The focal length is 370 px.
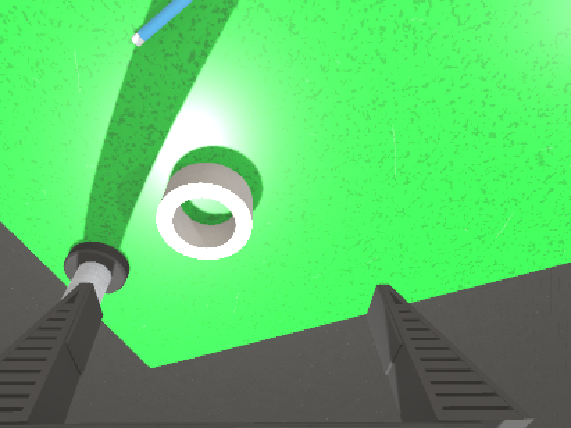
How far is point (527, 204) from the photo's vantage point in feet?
1.668

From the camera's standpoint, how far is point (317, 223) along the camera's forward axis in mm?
506

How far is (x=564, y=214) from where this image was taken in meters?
0.521

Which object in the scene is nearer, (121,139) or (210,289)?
(121,139)

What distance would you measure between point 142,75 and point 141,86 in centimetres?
1.2

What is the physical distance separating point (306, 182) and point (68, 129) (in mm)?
289

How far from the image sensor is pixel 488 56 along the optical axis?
39.5cm

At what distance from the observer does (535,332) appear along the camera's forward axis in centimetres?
183.2

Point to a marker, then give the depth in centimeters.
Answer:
(167, 13), 33.6 centimeters

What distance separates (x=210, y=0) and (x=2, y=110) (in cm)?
26.6

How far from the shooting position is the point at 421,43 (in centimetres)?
38.2

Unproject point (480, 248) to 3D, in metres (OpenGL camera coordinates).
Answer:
(0.263, -0.046, -0.548)

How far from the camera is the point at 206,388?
2.018m

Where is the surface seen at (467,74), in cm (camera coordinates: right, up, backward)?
(18.4, 14.4, -40.4)

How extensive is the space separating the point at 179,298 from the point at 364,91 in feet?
1.323

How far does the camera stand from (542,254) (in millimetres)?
561
